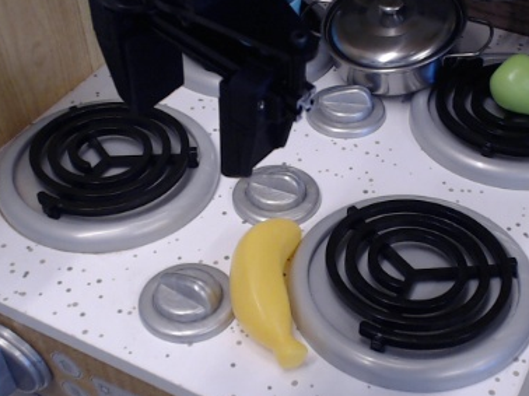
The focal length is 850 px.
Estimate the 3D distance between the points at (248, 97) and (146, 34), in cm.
7.2
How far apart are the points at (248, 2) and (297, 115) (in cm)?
3.9
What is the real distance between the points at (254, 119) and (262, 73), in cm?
1.5
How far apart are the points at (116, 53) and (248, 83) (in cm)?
6.6
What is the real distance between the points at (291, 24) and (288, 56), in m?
0.015
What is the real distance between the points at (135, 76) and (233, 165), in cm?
5.6
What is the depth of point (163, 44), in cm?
32.5
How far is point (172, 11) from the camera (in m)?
0.270
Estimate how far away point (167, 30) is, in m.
0.294
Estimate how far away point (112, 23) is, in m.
0.297
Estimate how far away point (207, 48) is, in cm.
28.4
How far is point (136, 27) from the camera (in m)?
0.308
